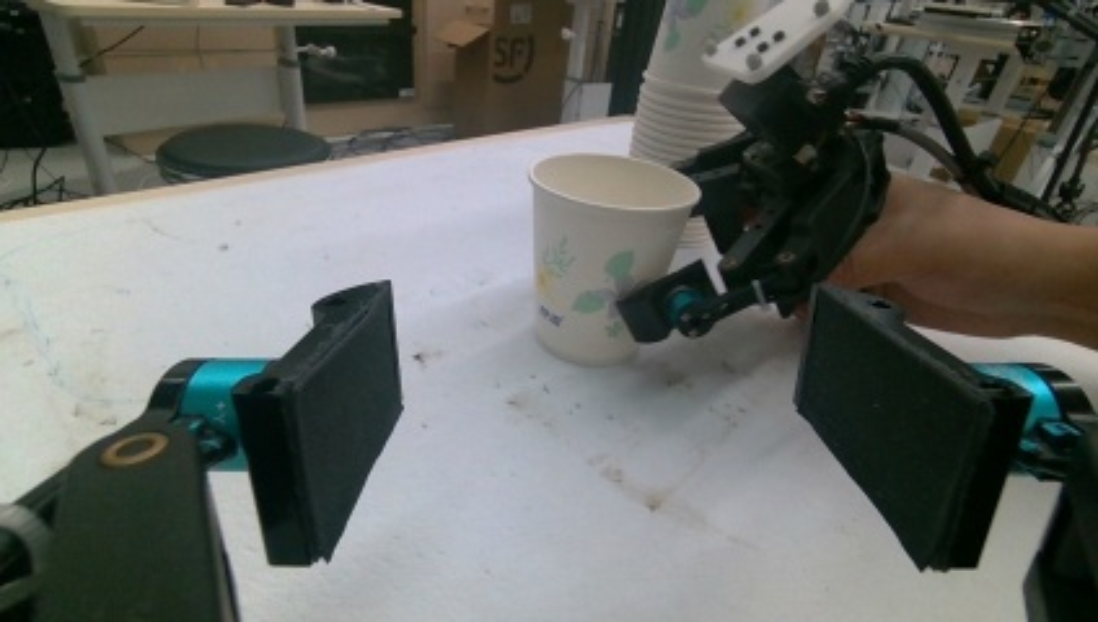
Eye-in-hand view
In reality, the cup near [599, 224] is 5.7 centimetres wide.
At its longest, the cup near [599, 224] measures roughly 9.9 centimetres.
Along the camera's viewing axis, the cup near [599, 224] is 21.6 centimetres out.
